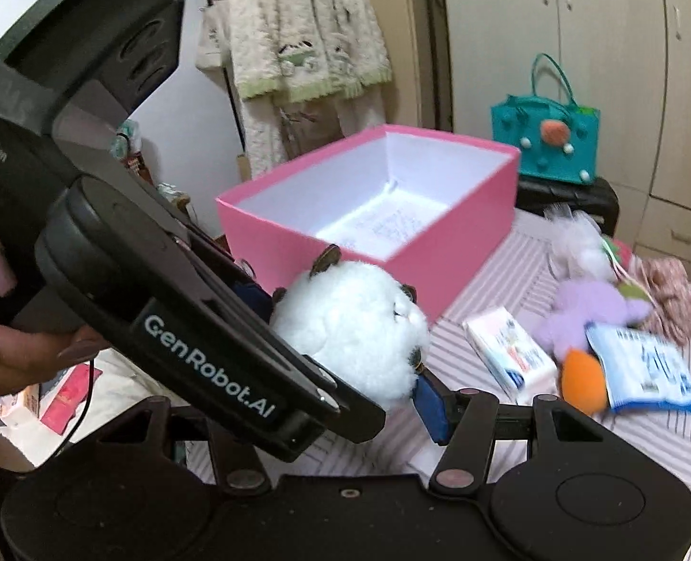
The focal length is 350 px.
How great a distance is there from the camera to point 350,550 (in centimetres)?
4.0

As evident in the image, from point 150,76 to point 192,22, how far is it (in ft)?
5.004

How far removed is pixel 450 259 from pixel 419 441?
5.81 inches

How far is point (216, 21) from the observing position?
3.462 feet

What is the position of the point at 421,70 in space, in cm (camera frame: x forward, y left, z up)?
(112.4, -27.7, 77.9)

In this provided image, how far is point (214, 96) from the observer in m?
1.360

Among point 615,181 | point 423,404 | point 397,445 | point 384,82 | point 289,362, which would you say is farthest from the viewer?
point 384,82

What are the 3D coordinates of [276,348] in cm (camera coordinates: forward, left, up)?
(9.4, 1.9, -1.8)

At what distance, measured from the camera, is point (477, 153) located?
0.403 m

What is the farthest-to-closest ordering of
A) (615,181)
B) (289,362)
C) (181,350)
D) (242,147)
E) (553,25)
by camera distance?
(242,147) > (615,181) > (553,25) > (289,362) > (181,350)

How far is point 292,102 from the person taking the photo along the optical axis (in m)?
0.960

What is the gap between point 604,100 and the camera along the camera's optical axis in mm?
732

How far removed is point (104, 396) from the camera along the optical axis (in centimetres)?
55.1

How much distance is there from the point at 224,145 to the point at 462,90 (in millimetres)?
1069

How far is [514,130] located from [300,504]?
0.984 m

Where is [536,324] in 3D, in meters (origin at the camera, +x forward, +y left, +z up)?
(0.295, -0.177, -0.039)

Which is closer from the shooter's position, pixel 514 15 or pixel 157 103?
pixel 514 15

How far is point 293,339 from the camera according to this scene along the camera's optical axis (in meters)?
0.148

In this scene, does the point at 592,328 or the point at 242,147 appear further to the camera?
the point at 242,147

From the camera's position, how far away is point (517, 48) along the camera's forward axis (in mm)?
796

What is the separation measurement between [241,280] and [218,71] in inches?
60.96

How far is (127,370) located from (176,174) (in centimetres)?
101.4

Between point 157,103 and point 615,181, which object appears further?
point 157,103
